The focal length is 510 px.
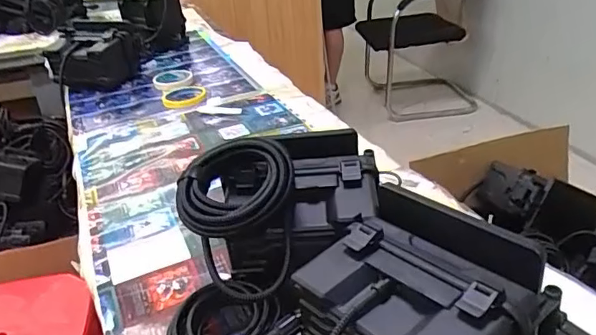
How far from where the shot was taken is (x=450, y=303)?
37.0cm

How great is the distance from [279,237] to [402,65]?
7.848 feet

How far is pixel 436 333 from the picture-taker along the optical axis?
0.355m

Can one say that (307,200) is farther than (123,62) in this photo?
No

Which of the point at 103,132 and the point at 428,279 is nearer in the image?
the point at 428,279

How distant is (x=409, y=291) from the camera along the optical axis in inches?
15.44

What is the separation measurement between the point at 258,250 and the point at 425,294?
0.198 metres

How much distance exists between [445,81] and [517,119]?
1.506ft

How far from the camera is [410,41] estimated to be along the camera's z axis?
97.88 inches

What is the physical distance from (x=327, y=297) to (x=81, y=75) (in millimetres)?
922

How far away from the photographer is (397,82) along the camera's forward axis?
2748mm

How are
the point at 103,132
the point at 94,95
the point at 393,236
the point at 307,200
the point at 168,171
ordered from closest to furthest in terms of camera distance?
the point at 393,236
the point at 307,200
the point at 168,171
the point at 103,132
the point at 94,95

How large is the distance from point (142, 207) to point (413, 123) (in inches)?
77.06

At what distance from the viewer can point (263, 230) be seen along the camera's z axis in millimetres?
506

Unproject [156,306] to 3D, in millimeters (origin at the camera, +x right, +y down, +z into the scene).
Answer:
(-153, 150, 548)

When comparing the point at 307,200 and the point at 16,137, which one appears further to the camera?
the point at 16,137

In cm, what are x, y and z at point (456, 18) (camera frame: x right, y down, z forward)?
(76.7, -71.9, 245.5)

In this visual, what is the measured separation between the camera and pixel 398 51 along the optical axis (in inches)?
100.91

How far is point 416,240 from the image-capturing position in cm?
43.6

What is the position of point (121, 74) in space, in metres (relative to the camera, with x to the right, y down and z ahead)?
(-0.393, -0.208, 1.131)

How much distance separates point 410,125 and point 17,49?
170.1 cm

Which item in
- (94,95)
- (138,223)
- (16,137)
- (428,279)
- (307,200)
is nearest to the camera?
(428,279)

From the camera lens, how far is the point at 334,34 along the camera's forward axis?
2885mm
